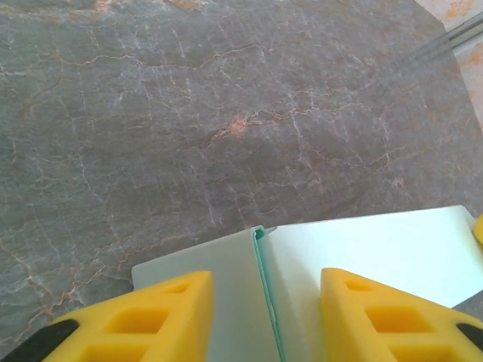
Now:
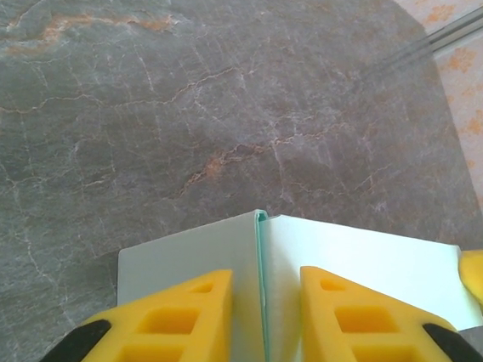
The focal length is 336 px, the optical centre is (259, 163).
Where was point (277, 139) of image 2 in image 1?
[295, 110]
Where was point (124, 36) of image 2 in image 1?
[160, 11]
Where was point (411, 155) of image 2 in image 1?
[429, 140]
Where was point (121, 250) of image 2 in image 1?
[157, 183]
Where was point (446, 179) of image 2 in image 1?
[467, 167]
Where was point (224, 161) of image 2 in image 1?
[246, 122]
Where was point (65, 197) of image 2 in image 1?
[111, 135]
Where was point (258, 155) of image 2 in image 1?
[278, 121]
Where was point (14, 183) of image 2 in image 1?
[72, 118]
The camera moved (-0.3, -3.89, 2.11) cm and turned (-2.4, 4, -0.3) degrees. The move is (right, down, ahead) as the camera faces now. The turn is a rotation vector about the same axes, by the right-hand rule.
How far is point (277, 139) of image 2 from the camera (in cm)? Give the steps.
Match in image 1: (295, 110)
Lens distortion: small
Corrected for the turn = (295, 110) rotated by (2.4, -4, 0.3) degrees = (272, 96)
Shift in y = 96 - 139 = -43 px
Pixels from centre = 96 - 163 = -67 px
Depth = (focal length * move down - pixels from centre * move ahead) / shift = (336 * (-3.89) - (-67) * 2.11) / (-43) = (-1307.04 - (-141.37)) / (-43) = -1165.67 / (-43) = 27.1 cm
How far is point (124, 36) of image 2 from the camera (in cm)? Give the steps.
Match in image 1: (160, 11)
Lens distortion: small
Corrected for the turn = (160, 11) rotated by (2.4, -4, 0.3) degrees = (132, -11)
Shift in y = -11 - 36 = -47 px
Pixels from centre = -11 - 163 = -174 px
Depth = (focal length * move down - pixels from centre * move ahead) / shift = (336 * (-3.89) - (-174) * 2.11) / (-47) = (-1307.04 - (-367.14)) / (-47) = -939.9 / (-47) = 20.0 cm
